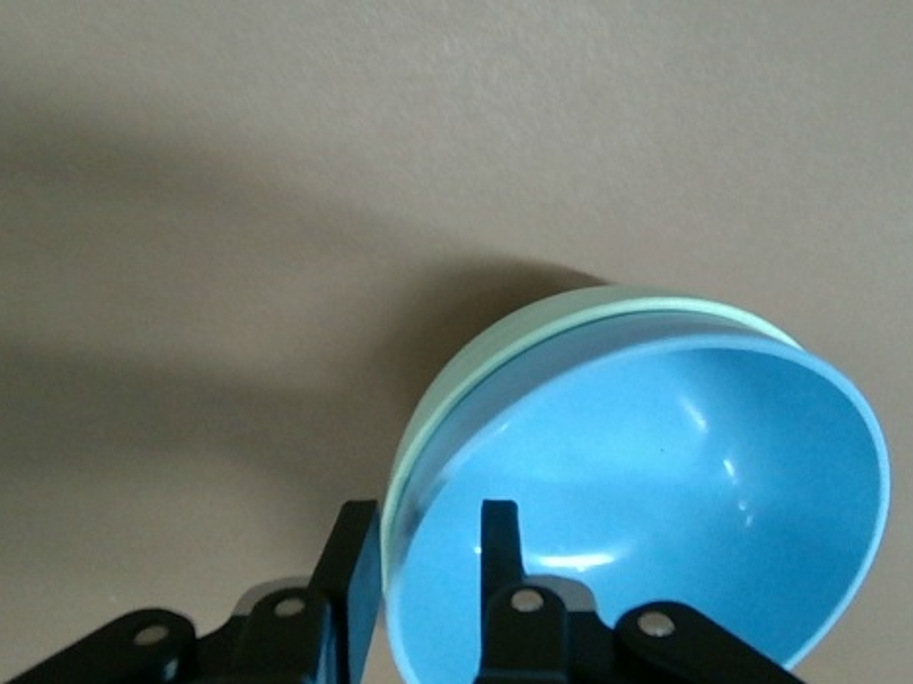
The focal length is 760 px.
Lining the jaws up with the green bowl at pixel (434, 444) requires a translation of 0 mm to the right and 18 mm up.
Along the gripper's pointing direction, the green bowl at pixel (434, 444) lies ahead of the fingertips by 13 mm.
